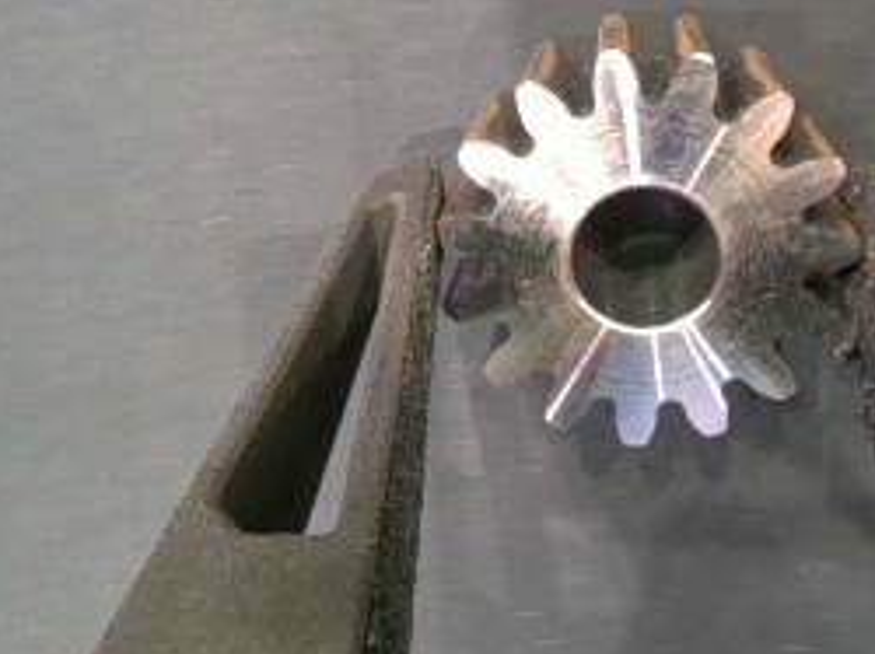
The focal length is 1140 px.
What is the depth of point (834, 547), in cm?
15.3
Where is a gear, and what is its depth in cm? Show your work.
Position in the image: (631, 166)
Edge pixels: (552, 425), (719, 75)
Size in pixels = √((719 - 552)² + (425 - 75)²) = 388 px
Physical size ≈ 4.2 cm
Distance = focal length · physical size / size in pixels = 1140 · 4.2 / 388 = 12.3 cm
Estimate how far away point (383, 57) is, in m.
0.134
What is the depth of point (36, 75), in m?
0.138
